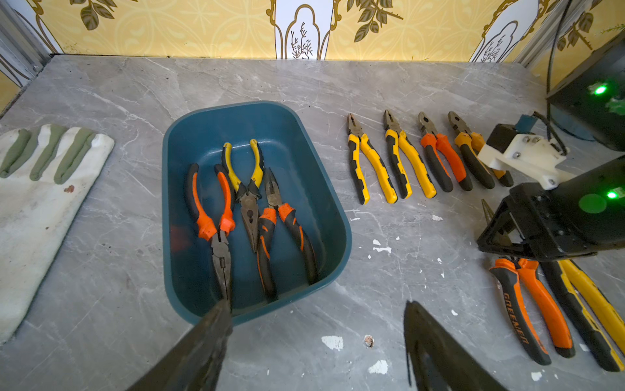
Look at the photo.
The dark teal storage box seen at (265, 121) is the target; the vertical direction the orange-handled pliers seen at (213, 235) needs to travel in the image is up.
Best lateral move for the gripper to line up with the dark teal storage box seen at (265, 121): left.
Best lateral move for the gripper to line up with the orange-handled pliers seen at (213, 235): left.
